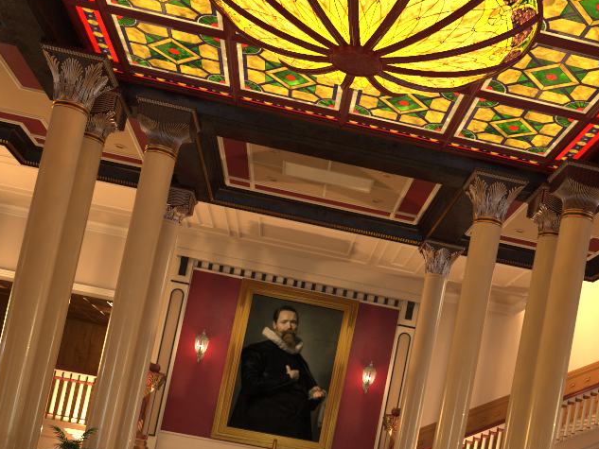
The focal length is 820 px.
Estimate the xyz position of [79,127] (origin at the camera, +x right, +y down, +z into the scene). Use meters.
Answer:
(-2.29, -0.95, 9.22)

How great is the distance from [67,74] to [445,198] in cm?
521

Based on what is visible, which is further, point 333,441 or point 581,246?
point 333,441

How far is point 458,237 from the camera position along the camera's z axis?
1267 centimetres

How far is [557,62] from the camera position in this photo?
312 inches

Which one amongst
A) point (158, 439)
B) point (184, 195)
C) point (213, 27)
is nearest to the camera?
point (213, 27)

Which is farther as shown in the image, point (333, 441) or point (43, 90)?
point (333, 441)

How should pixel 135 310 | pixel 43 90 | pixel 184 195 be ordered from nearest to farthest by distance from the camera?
1. pixel 135 310
2. pixel 43 90
3. pixel 184 195

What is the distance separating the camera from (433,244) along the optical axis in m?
13.0

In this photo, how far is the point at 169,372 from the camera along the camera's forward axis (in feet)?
56.4

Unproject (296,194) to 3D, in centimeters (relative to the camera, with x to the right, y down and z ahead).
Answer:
(-5, -44, 1330)

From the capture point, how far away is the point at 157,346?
58.0 feet

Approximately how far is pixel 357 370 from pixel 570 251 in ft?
29.7

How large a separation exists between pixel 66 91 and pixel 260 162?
3.56 meters

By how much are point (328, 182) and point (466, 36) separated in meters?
5.55

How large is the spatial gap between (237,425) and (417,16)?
39.0 ft

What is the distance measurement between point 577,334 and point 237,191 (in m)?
8.98

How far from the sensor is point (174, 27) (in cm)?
885

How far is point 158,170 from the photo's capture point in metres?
9.92

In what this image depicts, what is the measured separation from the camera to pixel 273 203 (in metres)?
13.6

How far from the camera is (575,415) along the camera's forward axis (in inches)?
542

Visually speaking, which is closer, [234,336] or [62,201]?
[62,201]

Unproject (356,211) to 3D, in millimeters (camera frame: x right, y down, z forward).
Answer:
(895, -198, 13438)
